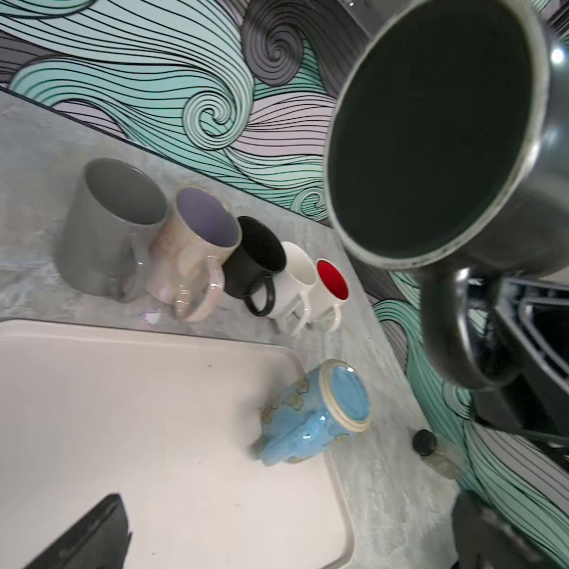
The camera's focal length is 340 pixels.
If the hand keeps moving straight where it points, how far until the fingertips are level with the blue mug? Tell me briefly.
About 0.215 meters.
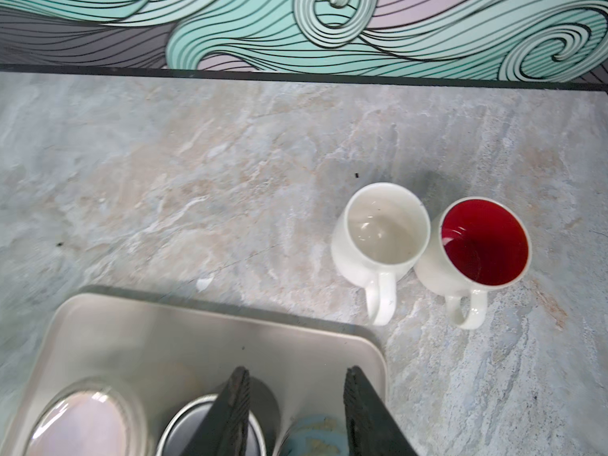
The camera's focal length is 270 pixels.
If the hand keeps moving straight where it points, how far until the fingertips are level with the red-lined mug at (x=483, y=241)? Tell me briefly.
About 0.199 meters.
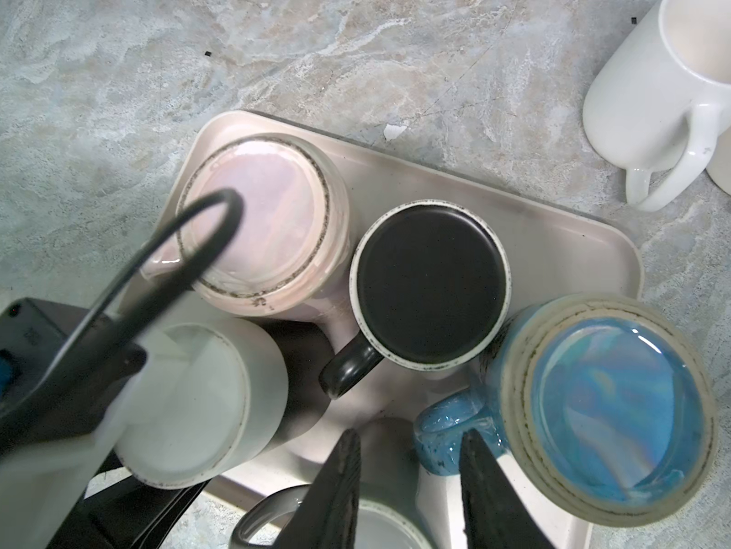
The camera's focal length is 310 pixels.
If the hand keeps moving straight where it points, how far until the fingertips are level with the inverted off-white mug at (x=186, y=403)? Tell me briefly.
About 0.039 meters.
